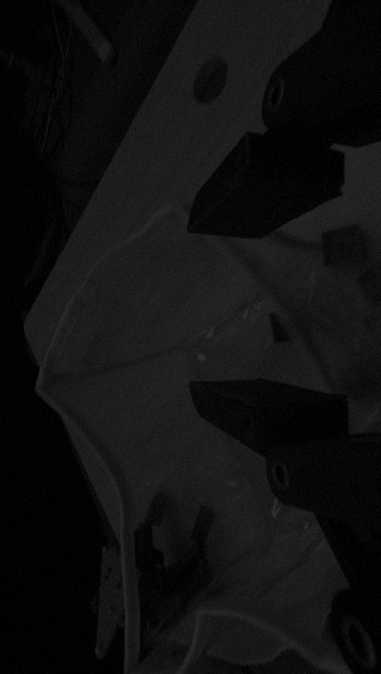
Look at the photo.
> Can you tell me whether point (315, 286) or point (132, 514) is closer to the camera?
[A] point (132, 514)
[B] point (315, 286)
A
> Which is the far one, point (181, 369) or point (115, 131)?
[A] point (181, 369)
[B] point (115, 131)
B
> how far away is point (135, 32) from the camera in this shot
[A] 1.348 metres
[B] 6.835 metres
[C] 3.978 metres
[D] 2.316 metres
A
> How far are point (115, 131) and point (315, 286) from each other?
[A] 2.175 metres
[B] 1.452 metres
B
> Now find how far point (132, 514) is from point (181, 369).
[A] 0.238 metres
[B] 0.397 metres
A
